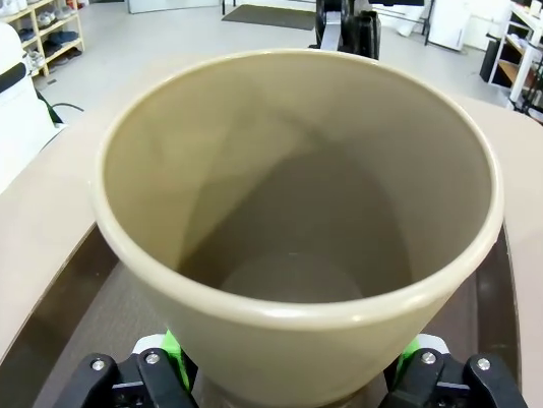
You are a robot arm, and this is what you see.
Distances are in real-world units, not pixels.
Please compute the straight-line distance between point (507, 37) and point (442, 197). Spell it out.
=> Two hundred ninety-one centimetres
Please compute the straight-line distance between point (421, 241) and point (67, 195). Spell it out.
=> Thirty centimetres
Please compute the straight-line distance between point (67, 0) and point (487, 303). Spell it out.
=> Three hundred fifty centimetres
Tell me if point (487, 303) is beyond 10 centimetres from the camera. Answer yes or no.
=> Yes
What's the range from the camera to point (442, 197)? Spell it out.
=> Nine centimetres
